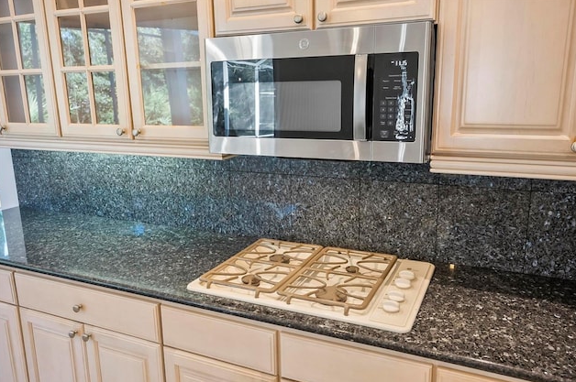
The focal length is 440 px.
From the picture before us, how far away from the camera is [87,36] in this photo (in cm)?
172

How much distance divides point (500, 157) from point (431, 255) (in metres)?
0.53

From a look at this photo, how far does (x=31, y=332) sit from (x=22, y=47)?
1178 millimetres

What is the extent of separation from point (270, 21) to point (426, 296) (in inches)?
37.8

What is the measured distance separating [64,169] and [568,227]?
2.23 meters

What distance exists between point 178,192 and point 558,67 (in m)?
1.53

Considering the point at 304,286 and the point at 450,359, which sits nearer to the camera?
the point at 450,359

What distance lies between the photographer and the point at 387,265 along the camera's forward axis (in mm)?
1516

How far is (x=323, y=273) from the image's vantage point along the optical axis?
4.87ft

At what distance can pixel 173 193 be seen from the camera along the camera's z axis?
80.2 inches

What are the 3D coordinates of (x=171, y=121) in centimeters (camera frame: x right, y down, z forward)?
(-43, -26, 164)

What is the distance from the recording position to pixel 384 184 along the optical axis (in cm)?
161

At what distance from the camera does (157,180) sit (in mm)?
2060

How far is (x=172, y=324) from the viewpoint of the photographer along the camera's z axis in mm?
1412

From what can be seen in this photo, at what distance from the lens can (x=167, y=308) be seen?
1.41 m

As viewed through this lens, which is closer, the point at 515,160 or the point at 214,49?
the point at 515,160

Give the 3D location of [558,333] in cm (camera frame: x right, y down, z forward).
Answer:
(68, 36, 112)

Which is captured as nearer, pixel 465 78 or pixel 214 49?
pixel 465 78

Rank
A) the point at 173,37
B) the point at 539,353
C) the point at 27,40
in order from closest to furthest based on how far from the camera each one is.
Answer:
the point at 539,353
the point at 173,37
the point at 27,40

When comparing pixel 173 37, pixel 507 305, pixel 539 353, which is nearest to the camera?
pixel 539 353

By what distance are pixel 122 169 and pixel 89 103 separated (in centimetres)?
43

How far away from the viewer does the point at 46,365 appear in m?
1.75

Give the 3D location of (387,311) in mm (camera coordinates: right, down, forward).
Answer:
(271, 329, 1209)
